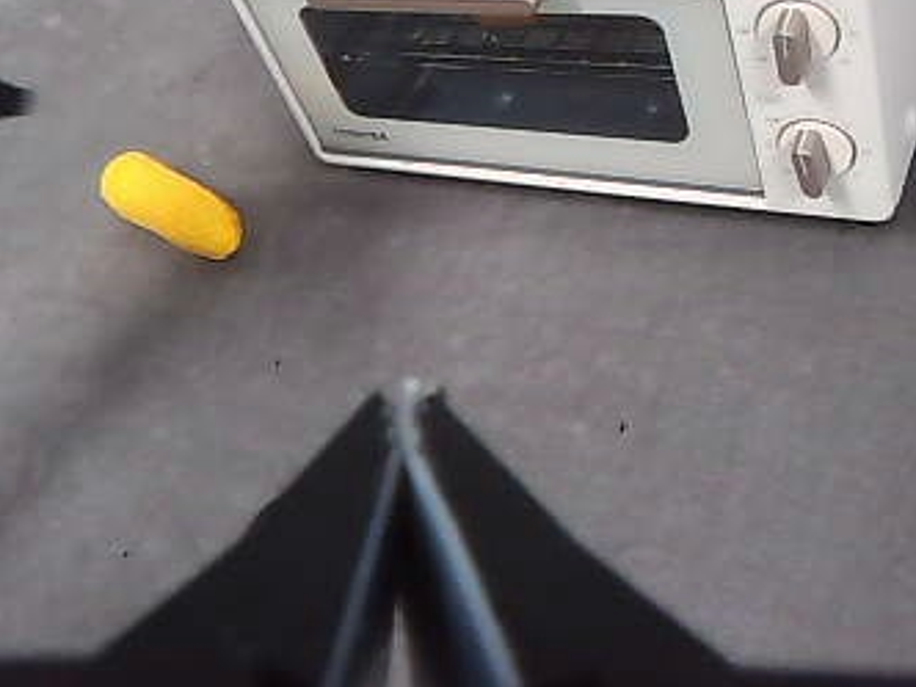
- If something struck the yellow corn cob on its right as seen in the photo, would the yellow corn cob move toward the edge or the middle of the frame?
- The edge.
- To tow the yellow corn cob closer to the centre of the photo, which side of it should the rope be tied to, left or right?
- Right.
